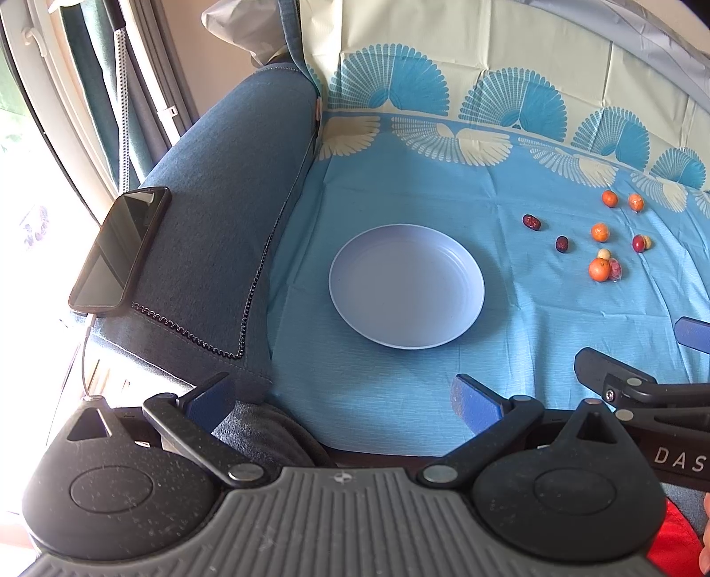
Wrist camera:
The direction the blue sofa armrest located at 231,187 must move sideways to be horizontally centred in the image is right.
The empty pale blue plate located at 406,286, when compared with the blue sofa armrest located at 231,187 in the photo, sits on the right.
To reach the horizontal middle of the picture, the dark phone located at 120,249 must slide right.
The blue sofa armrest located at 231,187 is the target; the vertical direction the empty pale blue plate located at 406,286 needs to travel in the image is up.
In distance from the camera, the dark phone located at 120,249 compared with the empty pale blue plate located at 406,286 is closer.
